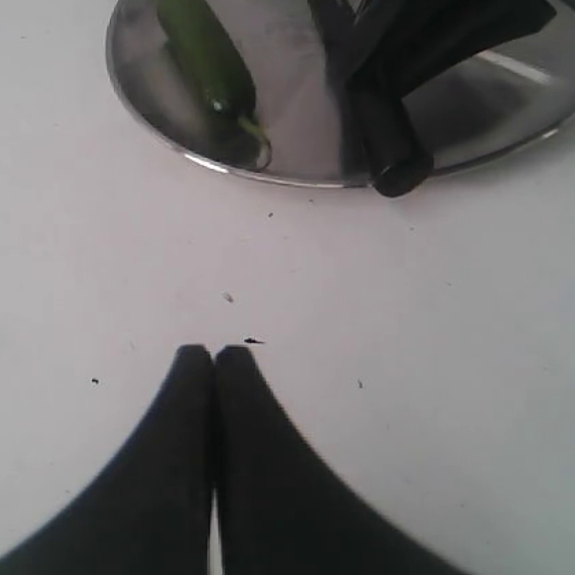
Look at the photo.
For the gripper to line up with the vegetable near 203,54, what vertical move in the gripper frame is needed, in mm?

up by 30 millimetres

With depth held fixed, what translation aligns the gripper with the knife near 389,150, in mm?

right by 70 millimetres and up by 2 millimetres

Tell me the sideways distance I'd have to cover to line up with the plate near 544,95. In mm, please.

right by 149 millimetres

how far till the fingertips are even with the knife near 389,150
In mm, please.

157 millimetres

